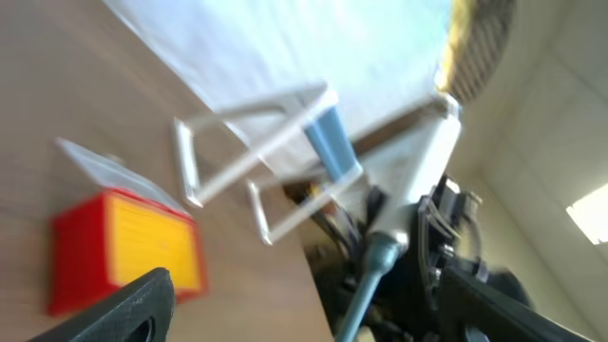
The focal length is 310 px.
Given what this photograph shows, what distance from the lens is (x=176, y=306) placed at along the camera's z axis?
1.147 ft

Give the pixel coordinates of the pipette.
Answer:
(418,180)

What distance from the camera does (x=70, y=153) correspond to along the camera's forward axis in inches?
11.90

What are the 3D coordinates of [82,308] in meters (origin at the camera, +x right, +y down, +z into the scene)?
(-0.163, 0.103, 0.232)

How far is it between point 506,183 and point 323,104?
3.568 meters

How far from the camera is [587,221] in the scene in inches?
87.74

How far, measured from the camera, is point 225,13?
0.591m

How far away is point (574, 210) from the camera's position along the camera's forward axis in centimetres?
233.4

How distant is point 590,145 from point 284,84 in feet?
8.725

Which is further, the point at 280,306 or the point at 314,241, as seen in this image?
the point at 314,241

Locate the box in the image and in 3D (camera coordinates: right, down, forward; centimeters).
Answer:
(128, 252), at (-13.3, 6.3, 24.2)

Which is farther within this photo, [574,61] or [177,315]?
[574,61]

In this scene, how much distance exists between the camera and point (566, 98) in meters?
2.247

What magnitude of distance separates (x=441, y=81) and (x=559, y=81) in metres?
1.872

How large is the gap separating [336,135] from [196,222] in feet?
0.962

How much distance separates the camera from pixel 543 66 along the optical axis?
227.4cm

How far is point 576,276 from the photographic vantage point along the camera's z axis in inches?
117.98

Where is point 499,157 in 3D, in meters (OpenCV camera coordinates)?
(2.106, -0.156, 3.189)

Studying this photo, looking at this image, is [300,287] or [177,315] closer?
[177,315]
